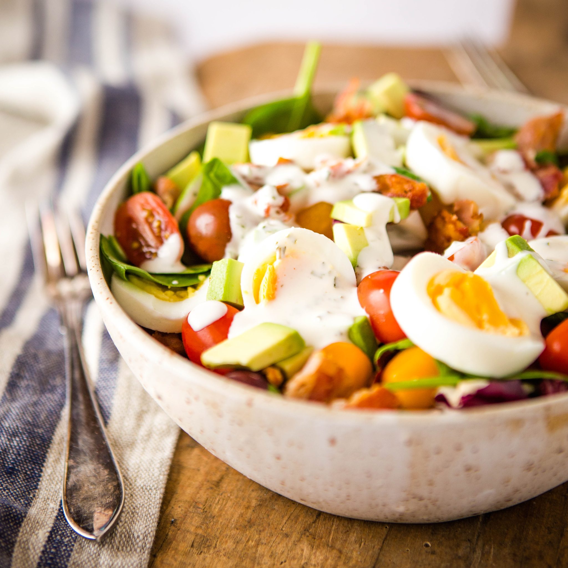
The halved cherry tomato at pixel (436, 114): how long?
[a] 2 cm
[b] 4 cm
b
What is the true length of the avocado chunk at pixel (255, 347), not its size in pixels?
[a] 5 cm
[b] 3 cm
b
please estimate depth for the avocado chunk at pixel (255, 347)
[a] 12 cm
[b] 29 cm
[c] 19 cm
b
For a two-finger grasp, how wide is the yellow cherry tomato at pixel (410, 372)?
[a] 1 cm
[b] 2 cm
b
